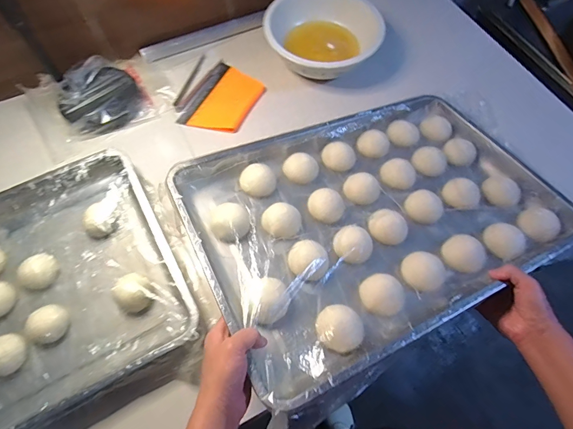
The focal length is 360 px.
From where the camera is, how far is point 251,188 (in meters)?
0.578

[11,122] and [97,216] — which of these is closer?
[97,216]

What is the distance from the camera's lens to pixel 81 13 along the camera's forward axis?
71.7cm

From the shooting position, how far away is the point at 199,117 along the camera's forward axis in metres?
0.769

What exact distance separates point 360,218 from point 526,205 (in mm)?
310

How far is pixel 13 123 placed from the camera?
0.764m

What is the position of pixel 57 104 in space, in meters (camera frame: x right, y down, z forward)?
(-0.488, -0.234, 0.753)

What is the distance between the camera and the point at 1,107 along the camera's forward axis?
0.783 metres

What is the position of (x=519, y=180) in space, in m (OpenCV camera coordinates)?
(0.428, -0.062, 0.656)

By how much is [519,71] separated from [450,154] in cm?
41.5

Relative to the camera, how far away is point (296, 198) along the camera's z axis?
62.2 centimetres

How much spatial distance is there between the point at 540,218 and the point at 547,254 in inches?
3.90

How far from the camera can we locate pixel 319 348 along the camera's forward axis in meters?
0.439

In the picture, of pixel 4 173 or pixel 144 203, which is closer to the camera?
pixel 144 203

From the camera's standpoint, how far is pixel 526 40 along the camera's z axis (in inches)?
41.81

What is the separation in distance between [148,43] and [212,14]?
169mm

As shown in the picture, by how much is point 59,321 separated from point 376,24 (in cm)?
85.9

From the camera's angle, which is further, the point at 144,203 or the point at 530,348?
the point at 144,203

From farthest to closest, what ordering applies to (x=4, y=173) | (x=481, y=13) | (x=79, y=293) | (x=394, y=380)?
(x=394, y=380), (x=481, y=13), (x=4, y=173), (x=79, y=293)

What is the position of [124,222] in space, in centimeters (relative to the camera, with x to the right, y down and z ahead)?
(-28.6, 1.4, 62.3)

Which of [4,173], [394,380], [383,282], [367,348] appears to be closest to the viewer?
[367,348]

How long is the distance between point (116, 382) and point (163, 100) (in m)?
0.562

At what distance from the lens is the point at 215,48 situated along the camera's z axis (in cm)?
86.2
